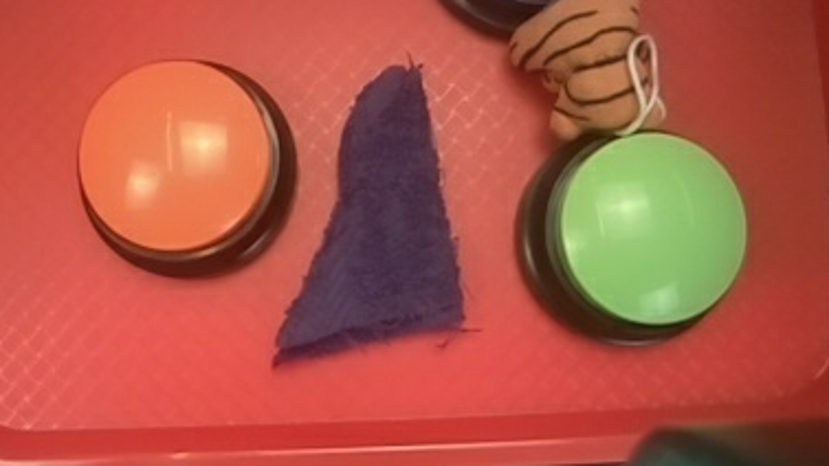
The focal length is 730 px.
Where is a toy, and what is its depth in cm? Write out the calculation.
Position in the image: (588, 51)
Edge pixels: (542, 76), (654, 46)
Apparent size = √((654 - 542)² + (76 - 46)²) = 116 px
Physical size ≈ 4.2 cm
Depth = focal length · physical size / apparent size = 730 · 4.2 / 116 = 26.4 cm
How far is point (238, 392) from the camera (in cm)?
29.4
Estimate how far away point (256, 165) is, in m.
0.271
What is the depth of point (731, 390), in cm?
29.5
